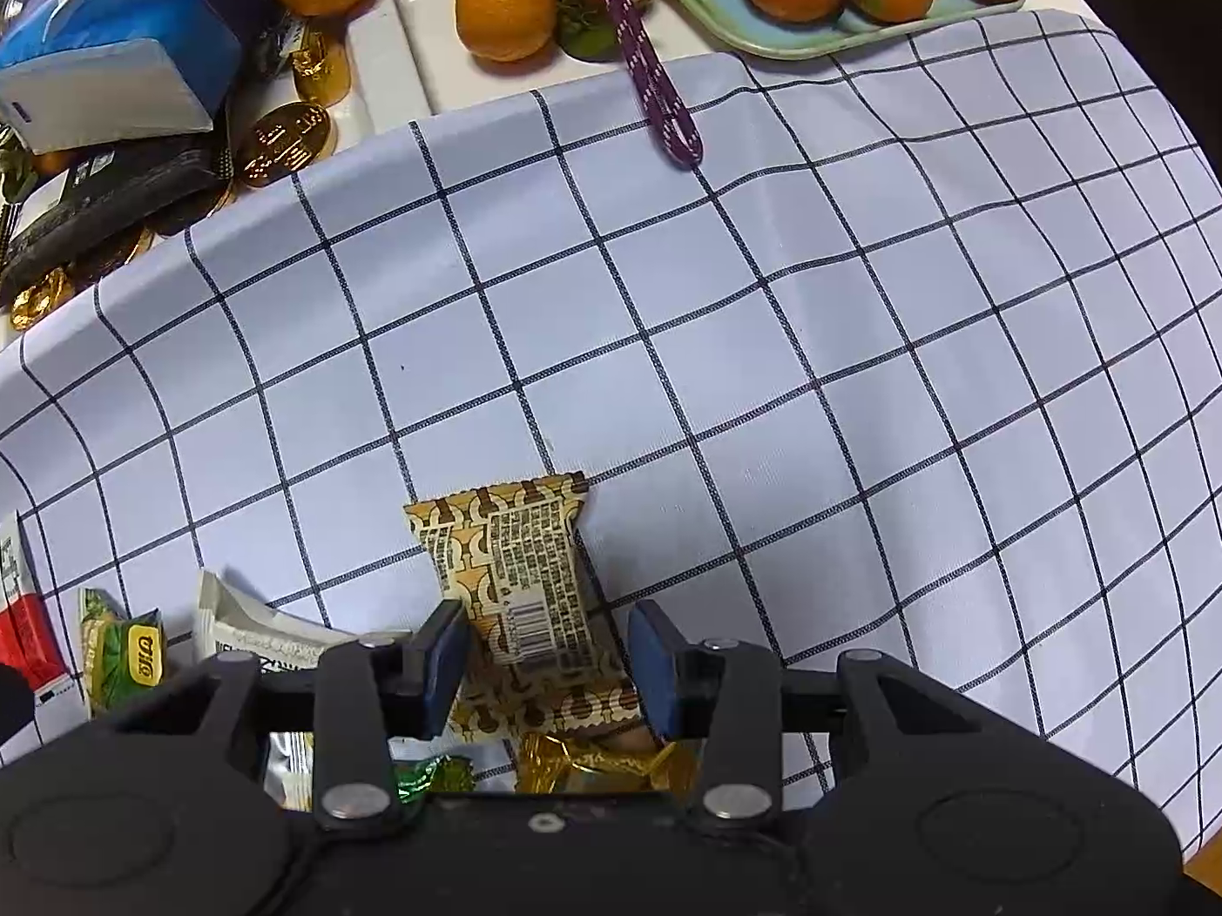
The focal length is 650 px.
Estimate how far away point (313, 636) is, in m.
0.180
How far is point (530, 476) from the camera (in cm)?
18.7
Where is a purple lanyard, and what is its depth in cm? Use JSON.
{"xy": [663, 107], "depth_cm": 19.2}
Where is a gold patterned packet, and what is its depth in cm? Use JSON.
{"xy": [498, 543], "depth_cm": 16.7}
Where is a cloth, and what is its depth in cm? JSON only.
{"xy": [890, 378], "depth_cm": 17.9}
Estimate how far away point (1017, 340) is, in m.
0.176
